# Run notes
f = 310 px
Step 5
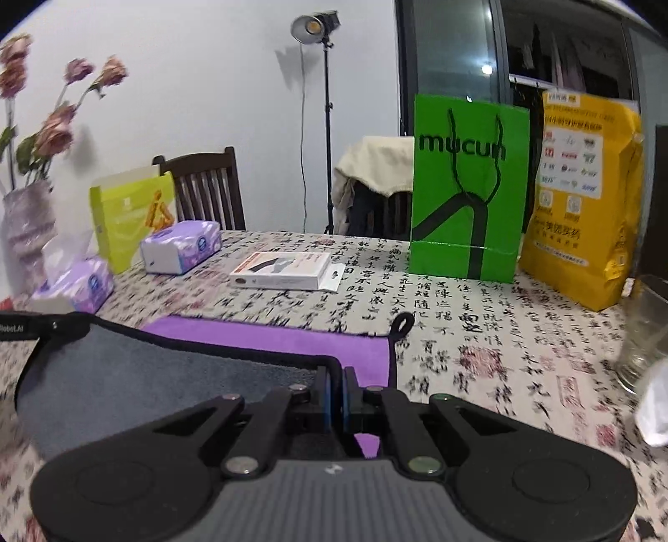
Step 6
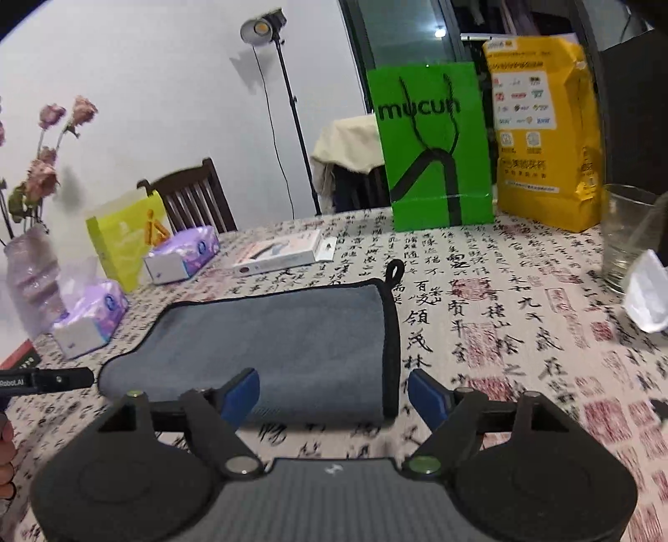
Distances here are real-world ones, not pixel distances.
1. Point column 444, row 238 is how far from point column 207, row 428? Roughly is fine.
Around 433 mm.
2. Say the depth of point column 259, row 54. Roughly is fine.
Roughly 1313 mm from the viewpoint.
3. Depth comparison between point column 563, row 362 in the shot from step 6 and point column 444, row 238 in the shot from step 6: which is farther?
Farther: point column 444, row 238 in the shot from step 6
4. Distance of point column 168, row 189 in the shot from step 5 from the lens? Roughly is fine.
The depth is 598 mm.
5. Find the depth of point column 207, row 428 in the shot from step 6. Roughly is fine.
Close to 68 mm.
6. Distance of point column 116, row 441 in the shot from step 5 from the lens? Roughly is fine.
Estimated at 53 mm.
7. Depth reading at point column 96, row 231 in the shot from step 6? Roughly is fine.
Around 472 mm.
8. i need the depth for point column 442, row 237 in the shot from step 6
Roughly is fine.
Its depth is about 442 mm.
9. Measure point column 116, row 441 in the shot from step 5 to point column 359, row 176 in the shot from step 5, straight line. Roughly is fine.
Just about 1265 mm.
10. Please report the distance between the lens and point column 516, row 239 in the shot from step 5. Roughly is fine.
396 mm.
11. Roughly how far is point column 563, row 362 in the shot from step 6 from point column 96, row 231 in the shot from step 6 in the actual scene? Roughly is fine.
Looks like 738 mm.
